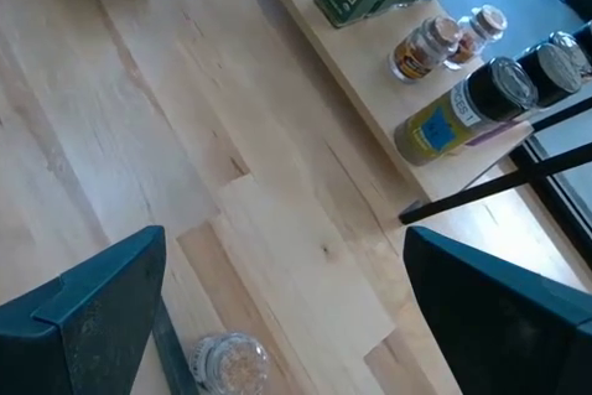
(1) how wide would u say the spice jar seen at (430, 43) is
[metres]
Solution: Best guess: 0.040 metres.
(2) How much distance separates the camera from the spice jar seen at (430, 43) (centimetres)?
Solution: It's roughly 36.0 centimetres from the lens.
